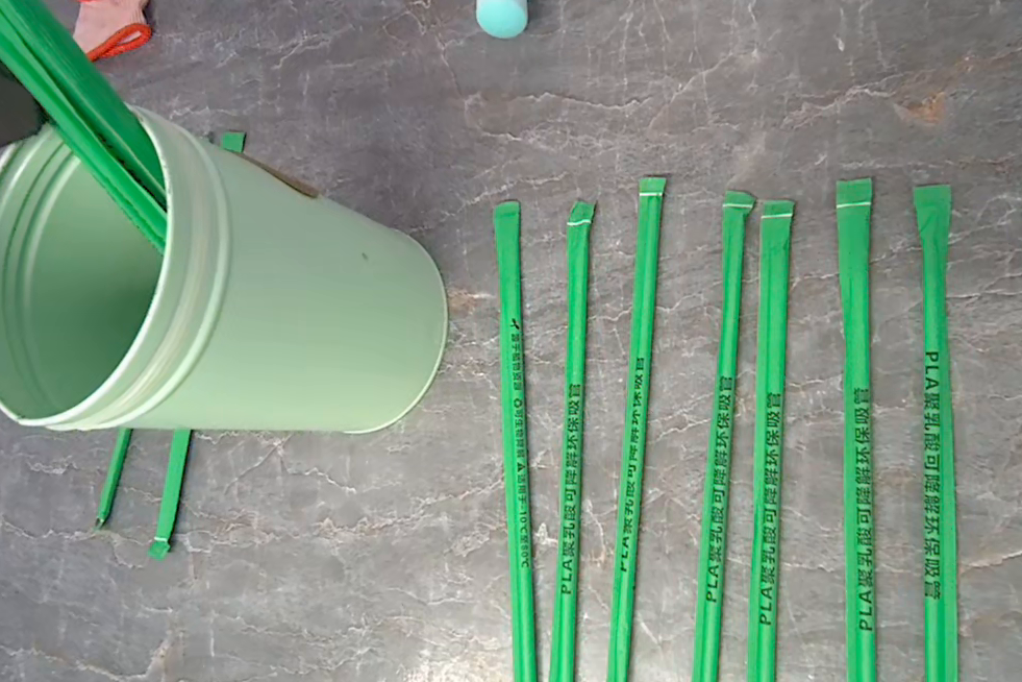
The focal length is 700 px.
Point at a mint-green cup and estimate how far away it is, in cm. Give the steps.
Position in the image: (276, 323)
Endpoints: (203, 427), (206, 142)
Apparent size = √((206 − 203)² + (427 − 142)²) = 285 px
Actual size ≈ 10.0 cm
Distance = focal length × actual size / apparent size = 700 × 10.0 / 285 = 24.6 cm
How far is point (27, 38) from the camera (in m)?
0.199
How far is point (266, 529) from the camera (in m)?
0.386
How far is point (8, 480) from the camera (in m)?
0.460
